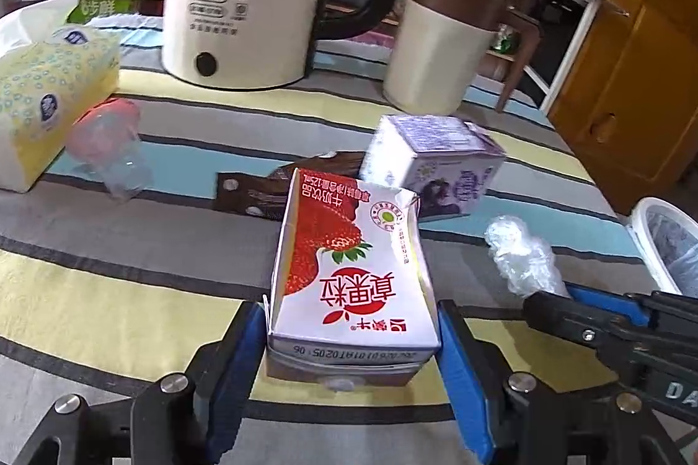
the red-and-white strawberry milk carton at (352, 308) real width	51 millimetres.
farther of the red-and-white strawberry milk carton at (352, 308) and the small purple carton at (448, 160)	The small purple carton.
the red-and-white strawberry milk carton at (352, 308)–the small purple carton at (448, 160) distance	111 millimetres.
